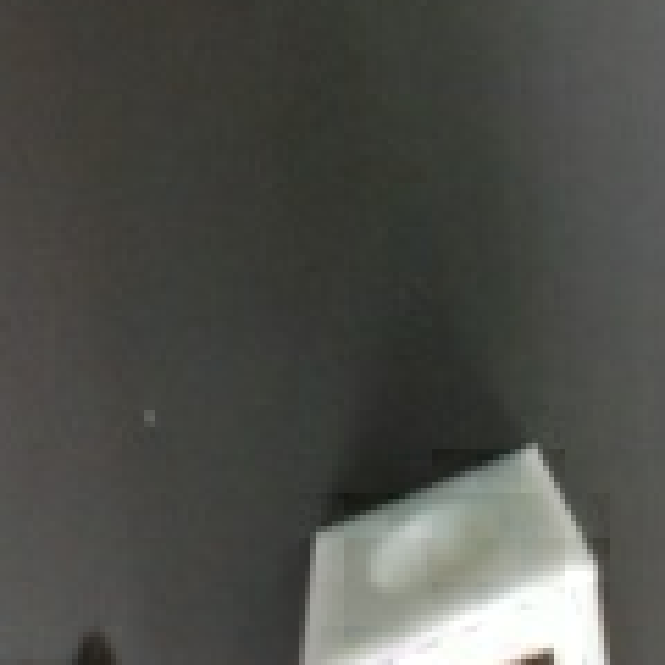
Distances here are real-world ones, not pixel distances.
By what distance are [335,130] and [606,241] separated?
0.04 m

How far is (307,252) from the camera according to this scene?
115 mm

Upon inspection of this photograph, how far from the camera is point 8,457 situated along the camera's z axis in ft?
0.39

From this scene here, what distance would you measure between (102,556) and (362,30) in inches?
2.01

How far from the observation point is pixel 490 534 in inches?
3.94

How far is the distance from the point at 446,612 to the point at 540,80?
0.04 meters

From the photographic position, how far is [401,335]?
0.12m

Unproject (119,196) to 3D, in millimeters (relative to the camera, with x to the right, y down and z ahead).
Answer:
(-27, -10, 116)

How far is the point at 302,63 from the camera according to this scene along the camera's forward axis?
0.11 metres

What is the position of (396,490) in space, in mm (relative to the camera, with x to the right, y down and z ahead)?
(8, 12, 117)

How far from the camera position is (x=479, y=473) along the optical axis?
0.12 meters

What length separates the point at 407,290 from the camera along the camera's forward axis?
115 mm

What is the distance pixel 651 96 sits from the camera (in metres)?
0.11

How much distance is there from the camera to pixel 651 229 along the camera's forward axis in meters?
0.11

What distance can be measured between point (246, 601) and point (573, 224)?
5.2 centimetres

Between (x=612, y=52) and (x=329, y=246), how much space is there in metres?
0.04

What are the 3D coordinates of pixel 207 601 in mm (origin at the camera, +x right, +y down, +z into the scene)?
(-16, 20, 119)

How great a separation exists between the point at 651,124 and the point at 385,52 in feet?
0.12
